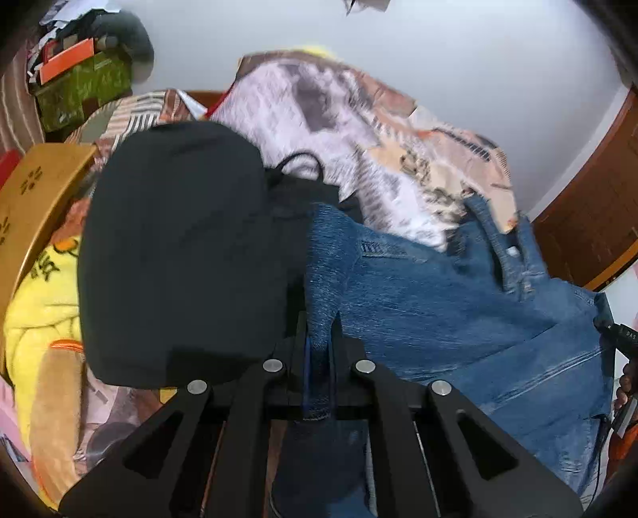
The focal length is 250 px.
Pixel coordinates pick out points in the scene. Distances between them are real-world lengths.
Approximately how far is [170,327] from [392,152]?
0.396m

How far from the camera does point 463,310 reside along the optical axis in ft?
0.536

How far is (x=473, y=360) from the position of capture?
0.147m

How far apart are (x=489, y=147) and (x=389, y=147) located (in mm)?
404

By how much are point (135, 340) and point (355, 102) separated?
45.5 cm

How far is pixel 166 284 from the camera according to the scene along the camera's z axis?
5.50 inches

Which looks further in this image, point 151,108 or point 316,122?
point 151,108

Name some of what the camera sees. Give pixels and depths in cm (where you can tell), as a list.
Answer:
- folded black garment (179,259): 15.3 cm
- printed cover (359,131): 34.9 cm
- wooden board (36,187)
- yellow blanket (36,314)
- blue denim jacket (458,314)

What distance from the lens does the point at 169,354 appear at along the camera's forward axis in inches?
4.87

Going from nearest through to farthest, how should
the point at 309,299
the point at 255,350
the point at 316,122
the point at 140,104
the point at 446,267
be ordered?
the point at 309,299
the point at 255,350
the point at 446,267
the point at 316,122
the point at 140,104

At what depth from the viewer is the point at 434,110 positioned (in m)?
1.060

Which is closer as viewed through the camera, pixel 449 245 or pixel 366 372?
pixel 366 372

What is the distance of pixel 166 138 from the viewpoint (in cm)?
18.2

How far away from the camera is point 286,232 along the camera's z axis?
22.7 cm

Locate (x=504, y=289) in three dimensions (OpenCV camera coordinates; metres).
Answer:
(0.181, 0.032, 0.189)

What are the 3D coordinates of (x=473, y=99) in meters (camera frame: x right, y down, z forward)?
(0.849, -0.875, 0.942)

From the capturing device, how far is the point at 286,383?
7.2 cm

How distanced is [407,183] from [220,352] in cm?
28.7
